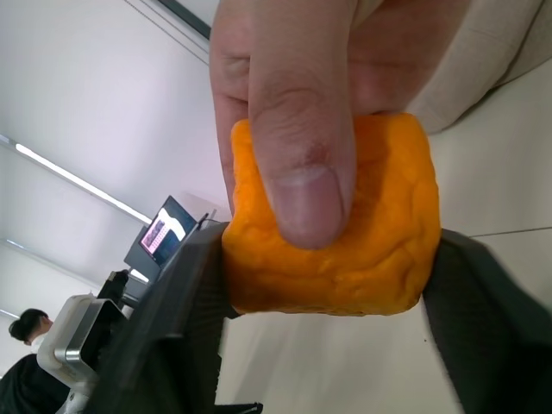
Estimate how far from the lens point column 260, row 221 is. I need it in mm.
81
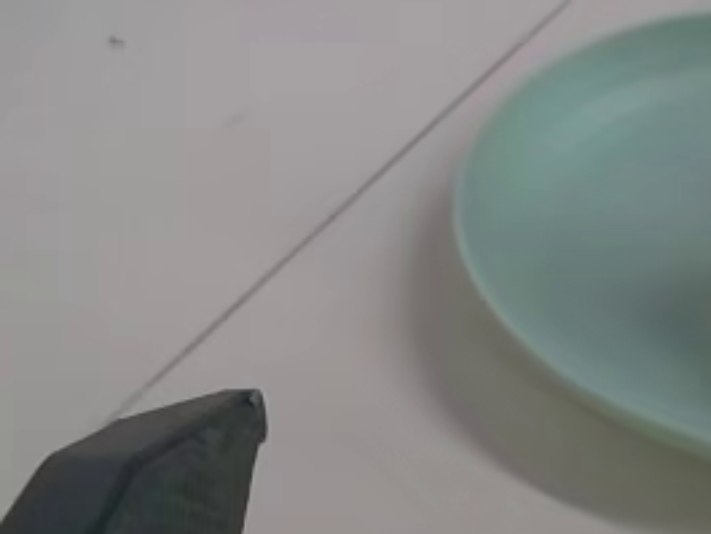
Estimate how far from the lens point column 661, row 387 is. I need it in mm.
255
